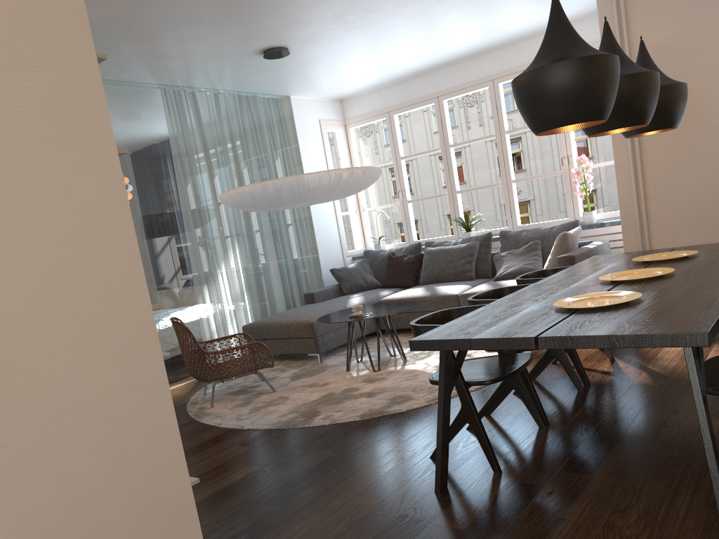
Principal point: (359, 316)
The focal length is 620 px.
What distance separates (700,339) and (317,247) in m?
5.84

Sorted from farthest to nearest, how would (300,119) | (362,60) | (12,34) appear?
(300,119)
(362,60)
(12,34)

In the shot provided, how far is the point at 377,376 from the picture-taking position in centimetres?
482

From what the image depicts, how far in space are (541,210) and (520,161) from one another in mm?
5298

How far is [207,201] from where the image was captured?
6.19 metres

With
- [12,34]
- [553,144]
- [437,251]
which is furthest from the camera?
[553,144]

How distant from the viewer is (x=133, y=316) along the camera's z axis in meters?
0.94

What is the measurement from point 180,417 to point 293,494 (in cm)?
203

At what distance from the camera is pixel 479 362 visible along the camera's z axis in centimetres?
313

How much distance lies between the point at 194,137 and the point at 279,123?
125 centimetres

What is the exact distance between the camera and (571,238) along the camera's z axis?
5362 mm

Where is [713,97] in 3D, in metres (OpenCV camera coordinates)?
(2.70, -1.67, 4.74)

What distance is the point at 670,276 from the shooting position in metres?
3.01

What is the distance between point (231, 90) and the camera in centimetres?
648

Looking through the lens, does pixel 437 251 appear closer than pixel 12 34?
No

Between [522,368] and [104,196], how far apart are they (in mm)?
2290

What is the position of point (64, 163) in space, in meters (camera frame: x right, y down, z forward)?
(-0.41, -0.21, 0.86)

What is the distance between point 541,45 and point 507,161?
176 inches

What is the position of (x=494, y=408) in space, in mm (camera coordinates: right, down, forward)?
(752, 512, 3454)

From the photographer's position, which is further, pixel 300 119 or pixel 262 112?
pixel 300 119

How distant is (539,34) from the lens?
6308 mm

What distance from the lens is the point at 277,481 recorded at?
3092mm

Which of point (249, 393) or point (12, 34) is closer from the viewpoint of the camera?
point (12, 34)
